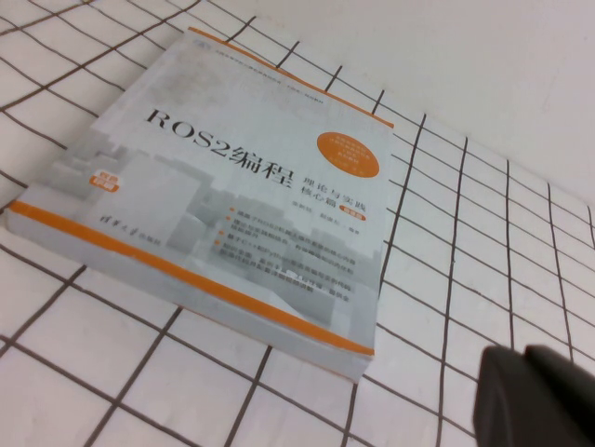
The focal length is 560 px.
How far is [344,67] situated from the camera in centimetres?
56.5

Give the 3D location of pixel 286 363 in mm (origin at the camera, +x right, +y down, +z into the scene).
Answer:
(-3, 63, 280)

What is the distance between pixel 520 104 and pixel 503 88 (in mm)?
24

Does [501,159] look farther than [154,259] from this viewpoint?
Yes

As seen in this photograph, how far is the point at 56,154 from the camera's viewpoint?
1.029 ft

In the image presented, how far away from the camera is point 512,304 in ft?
1.33

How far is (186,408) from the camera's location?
241 mm

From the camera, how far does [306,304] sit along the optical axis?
0.29m

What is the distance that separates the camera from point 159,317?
0.27 metres

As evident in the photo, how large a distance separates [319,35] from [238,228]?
32.3 cm

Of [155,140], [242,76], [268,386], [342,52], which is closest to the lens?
[268,386]

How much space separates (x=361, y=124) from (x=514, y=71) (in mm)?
175

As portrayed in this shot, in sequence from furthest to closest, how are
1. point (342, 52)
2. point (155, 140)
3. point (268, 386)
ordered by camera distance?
point (342, 52), point (155, 140), point (268, 386)

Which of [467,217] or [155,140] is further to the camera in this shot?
[467,217]

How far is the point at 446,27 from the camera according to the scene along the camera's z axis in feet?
1.71

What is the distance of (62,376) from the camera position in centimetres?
22.7

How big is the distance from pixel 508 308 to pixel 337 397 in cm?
17.9

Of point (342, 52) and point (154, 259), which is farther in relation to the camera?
point (342, 52)

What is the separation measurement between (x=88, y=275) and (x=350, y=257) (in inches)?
5.77

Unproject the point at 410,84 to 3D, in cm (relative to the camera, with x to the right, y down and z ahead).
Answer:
(11.8, -15.5, 56.2)

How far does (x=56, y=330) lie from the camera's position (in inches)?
9.47

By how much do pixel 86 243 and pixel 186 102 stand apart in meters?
0.15

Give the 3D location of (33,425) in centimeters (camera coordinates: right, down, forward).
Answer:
(-9.6, 6.9, 21.0)
